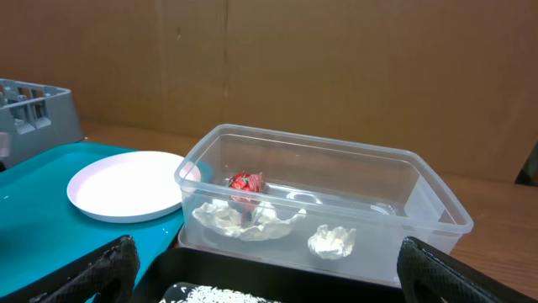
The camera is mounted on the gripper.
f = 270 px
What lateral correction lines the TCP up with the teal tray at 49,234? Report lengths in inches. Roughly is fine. left by 10 inches
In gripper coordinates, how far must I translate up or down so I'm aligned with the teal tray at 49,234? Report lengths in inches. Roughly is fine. down by 6 inches
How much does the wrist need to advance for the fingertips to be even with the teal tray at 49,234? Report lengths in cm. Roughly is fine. 18 centimeters
